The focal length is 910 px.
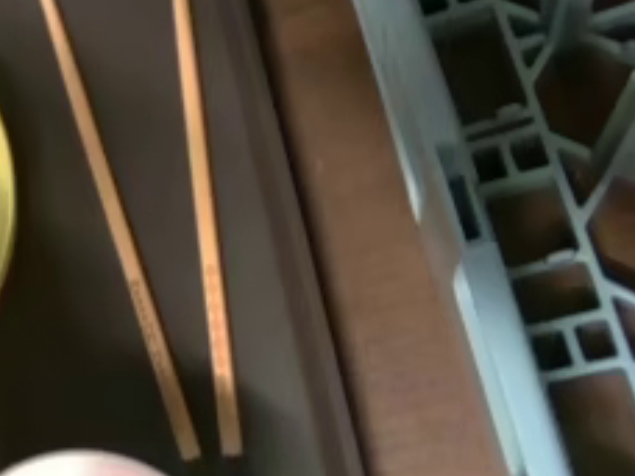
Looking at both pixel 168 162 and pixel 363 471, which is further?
pixel 168 162

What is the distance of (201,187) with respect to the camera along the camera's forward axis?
360mm

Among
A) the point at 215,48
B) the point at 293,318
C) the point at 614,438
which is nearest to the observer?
the point at 614,438

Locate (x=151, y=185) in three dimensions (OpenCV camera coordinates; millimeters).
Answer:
(-68, -22, 366)

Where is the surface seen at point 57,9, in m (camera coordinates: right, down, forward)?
(-0.114, -0.102, 0.388)

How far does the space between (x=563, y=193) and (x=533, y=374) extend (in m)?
0.11

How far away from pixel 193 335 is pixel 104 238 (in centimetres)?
5.6

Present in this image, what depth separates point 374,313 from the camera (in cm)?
34.5

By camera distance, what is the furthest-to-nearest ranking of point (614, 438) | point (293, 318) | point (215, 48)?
point (215, 48) > point (293, 318) > point (614, 438)

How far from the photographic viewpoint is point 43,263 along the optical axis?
1.200 feet

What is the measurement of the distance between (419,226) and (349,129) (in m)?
0.05

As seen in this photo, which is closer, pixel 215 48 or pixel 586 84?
pixel 586 84

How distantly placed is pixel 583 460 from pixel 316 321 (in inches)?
3.84

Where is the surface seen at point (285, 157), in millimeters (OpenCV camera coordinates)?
(-14, -31, 355)

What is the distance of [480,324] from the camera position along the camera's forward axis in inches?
9.60

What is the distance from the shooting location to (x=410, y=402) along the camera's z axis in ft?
1.10

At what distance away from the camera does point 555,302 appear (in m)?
0.33

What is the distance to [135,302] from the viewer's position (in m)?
0.35

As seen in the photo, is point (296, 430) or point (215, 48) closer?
point (296, 430)

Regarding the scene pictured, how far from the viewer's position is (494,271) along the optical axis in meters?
0.25

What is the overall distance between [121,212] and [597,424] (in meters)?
0.19

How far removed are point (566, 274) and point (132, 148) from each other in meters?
0.17

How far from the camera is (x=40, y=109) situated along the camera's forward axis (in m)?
0.38
